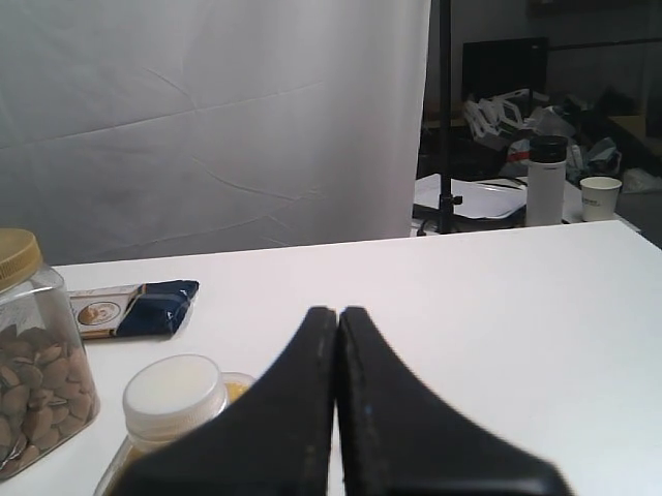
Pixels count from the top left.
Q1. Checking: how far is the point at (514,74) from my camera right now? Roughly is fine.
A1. Approx. 117 in.

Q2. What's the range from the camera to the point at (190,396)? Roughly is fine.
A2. Approx. 8 in.

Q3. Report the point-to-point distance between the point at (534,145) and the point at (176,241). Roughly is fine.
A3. Approx. 31 in.

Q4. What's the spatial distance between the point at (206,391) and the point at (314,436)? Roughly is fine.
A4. Approx. 6 in.

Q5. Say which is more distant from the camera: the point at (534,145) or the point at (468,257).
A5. The point at (534,145).

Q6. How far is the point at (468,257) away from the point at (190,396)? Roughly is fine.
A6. Approx. 19 in.

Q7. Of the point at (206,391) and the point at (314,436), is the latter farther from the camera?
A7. Nope.

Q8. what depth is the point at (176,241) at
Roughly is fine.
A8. Approx. 43 in.

